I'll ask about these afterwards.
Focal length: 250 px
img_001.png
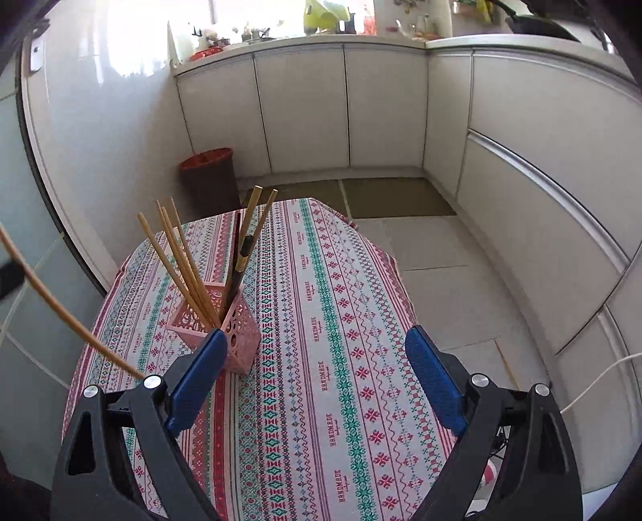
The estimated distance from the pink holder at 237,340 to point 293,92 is 108.3cm.
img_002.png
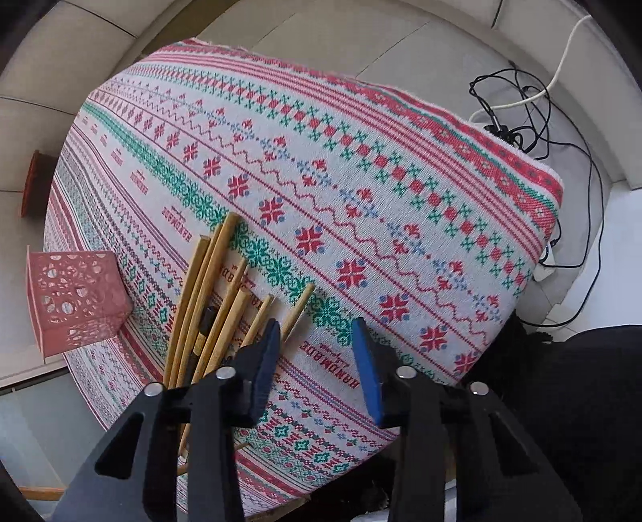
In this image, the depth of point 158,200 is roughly 16.2cm.
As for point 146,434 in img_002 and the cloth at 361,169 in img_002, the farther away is the cloth at 361,169 in img_002.
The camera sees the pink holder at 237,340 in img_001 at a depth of 26.2cm.
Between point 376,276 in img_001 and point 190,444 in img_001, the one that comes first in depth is point 190,444 in img_001.
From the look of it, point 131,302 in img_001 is 39.7cm from the camera.
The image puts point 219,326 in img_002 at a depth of 14.9cm.
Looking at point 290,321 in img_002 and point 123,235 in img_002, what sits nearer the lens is point 290,321 in img_002.
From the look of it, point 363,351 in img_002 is 9.5cm from the camera.
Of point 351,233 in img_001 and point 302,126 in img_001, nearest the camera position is point 351,233 in img_001.
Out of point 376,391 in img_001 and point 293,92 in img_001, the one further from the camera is point 293,92 in img_001.
